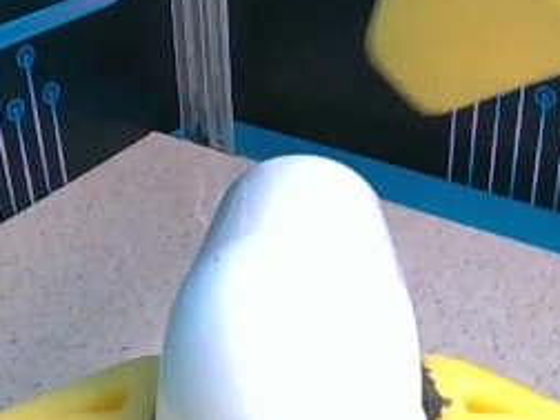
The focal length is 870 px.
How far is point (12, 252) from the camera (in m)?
0.653
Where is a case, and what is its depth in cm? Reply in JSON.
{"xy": [294, 327], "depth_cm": 6.3}
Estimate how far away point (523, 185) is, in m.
0.706
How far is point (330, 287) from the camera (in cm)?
6.6
